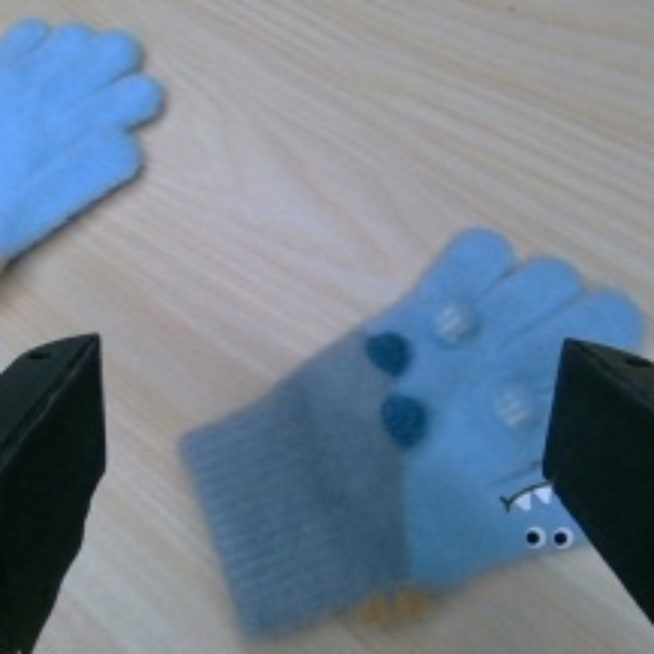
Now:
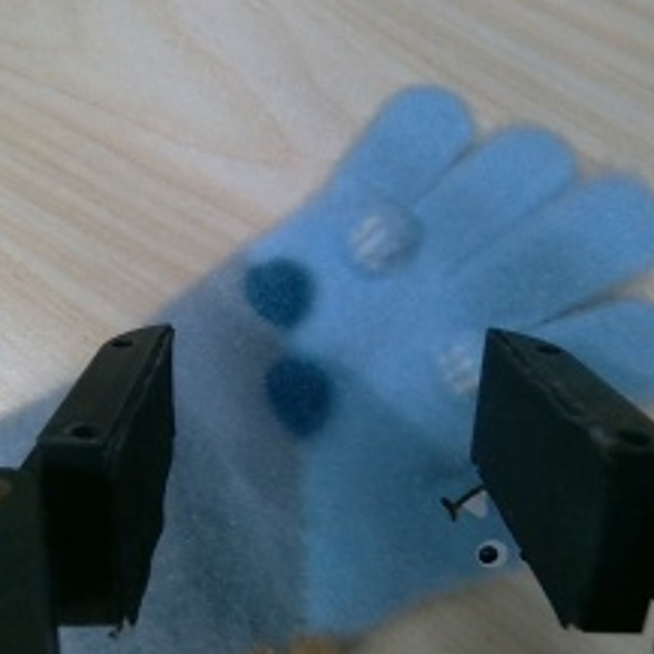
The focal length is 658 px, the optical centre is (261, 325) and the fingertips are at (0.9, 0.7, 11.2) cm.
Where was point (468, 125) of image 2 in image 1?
[509, 254]
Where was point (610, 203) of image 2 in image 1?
[605, 308]
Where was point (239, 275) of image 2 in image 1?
[360, 341]
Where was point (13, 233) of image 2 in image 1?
[191, 310]
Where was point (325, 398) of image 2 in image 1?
[420, 424]
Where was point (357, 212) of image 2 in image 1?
[439, 305]
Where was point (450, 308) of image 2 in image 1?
[502, 370]
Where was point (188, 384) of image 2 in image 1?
[322, 412]
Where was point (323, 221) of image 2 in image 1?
[416, 310]
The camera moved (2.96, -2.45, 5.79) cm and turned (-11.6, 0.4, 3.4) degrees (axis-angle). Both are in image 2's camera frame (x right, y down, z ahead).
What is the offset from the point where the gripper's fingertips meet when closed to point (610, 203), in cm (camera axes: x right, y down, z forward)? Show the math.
Same point in image 1: (605, 308)
Lens distortion: small
Corrected for the turn = (605, 308) rotated by (11.6, -0.4, -3.4) degrees = (604, 151)
Disparity in y = 151 - 203 = -52 px
Pixels from centre = 151 - 325 = -174 px
Depth = (focal length · move down - pixels from centre · move ahead) / disparity = (658 · (-2.45) - (-174) · 5.79) / (-52) = (-1612.1 - (-1007.46)) / (-52) = -604.64 / (-52) = 11.6 cm
Right of the camera = (x - centre x) · depth / focal length = (610 - 261) · 11.6 / 658 = 6.2 cm
Down from the camera = (y - centre y) · depth / focal length = (203 - 325) · 11.6 / 658 = -2.2 cm
From the fingertips = (right, down, depth) - fingertips = (6.2, -2.2, 11.6) - (0.9, 0.7, 11.2) = (5.3, -2.9, 0.4) cm
Would the fingertips close on that exact spot? no
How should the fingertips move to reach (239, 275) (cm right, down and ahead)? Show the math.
Same point in image 1: (360, 341)
Lens distortion: small
Corrected for the turn = (360, 341) rotated by (11.6, -0.4, -3.4) degrees = (354, 201)
Disparity in x = 354 - 239 = 115 px
Pixels from centre = 354 - 261 = 93 px
Depth = (focal length · move right - pixels from centre · move ahead) / disparity = (658 · 2.96 - 93 · 5.79) / 115 = (1947.68 - 538.47) / 115 = 1409.21 / 115 = 12.3 cm
Right of the camera = (x - centre x) · depth / focal length = (239 - 261) · 12.3 / 658 = -0.4 cm
Down from the camera = (y - centre y) · depth / focal length = (275 - 325) · 12.3 / 658 = -0.9 cm
From the fingertips = (right, down, depth) - fingertips = (-0.4, -0.9, 12.3) - (0.9, 0.7, 11.2) = (-1.3, -1.6, 1.1) cm
Would the fingertips close on that exact spot? no
